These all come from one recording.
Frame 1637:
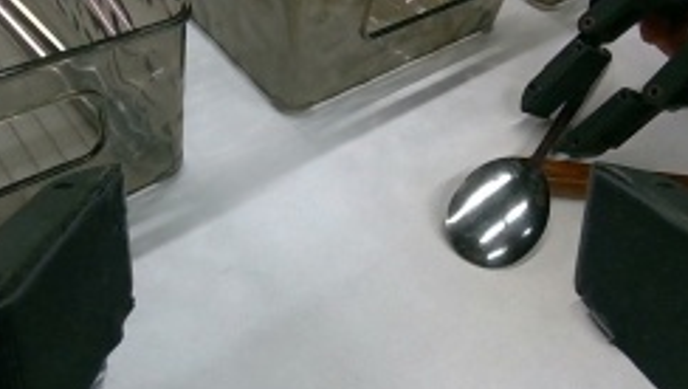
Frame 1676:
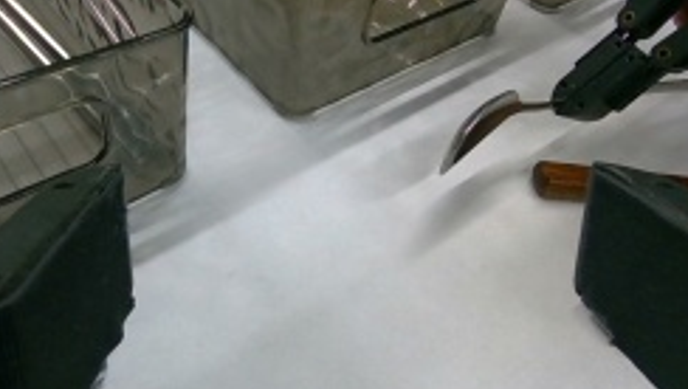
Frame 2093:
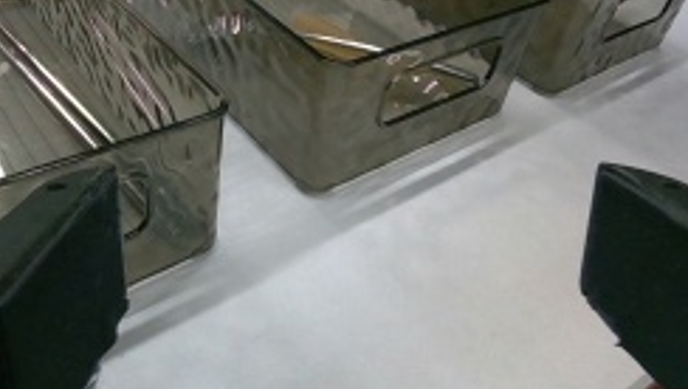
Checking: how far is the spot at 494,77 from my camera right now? 33.6 centimeters
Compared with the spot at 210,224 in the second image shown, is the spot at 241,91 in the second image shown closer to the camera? no
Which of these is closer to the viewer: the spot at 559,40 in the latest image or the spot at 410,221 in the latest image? the spot at 410,221 in the latest image
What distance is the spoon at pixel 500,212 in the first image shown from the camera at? 24.8 centimeters
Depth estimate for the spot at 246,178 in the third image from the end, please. 24.5 centimeters
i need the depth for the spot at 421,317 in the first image 22.0 centimeters
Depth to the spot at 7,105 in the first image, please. 16.0 centimeters
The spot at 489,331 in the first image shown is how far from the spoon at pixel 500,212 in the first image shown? 5.0 centimeters
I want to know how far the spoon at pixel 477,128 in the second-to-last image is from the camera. 25.9 centimeters
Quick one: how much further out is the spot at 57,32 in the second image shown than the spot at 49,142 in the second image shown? 4.0 centimeters
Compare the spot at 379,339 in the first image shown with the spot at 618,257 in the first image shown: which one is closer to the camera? the spot at 618,257 in the first image shown
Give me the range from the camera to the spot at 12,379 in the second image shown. 6.3 centimeters
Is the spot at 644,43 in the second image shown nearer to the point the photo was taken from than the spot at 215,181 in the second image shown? no
